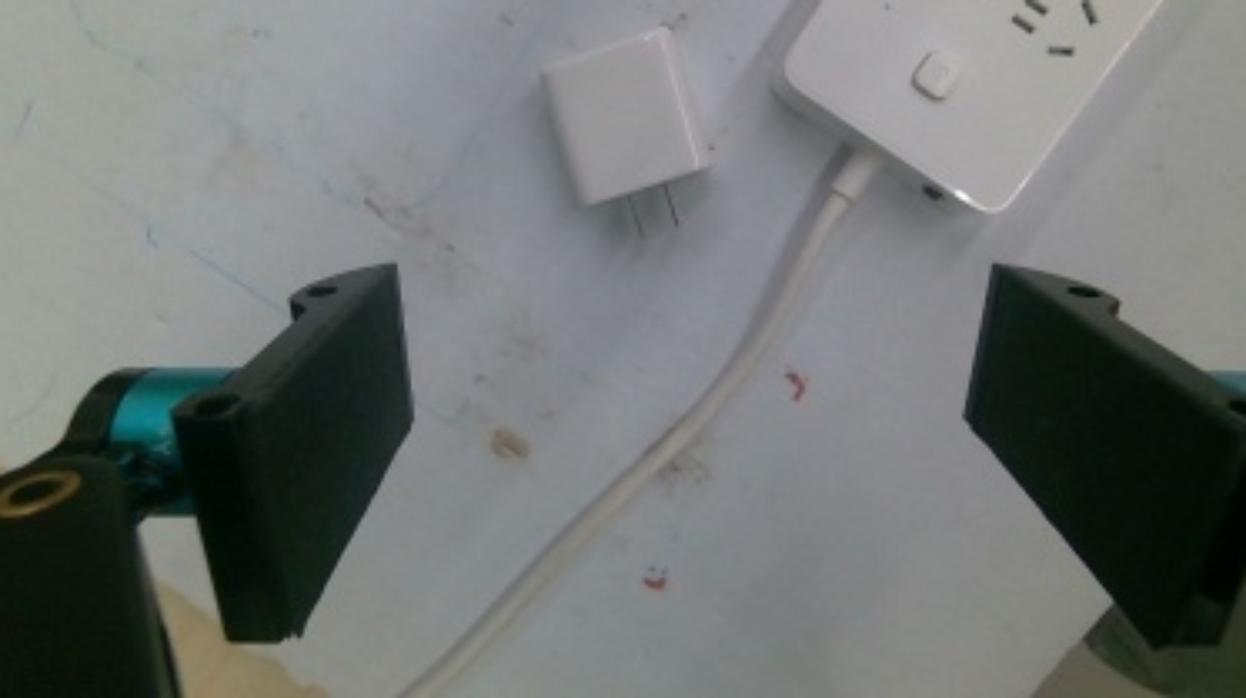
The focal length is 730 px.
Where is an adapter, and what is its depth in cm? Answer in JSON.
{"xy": [626, 115], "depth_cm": 23.9}
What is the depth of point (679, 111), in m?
0.237
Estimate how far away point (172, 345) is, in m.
0.290
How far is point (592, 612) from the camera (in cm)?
28.7
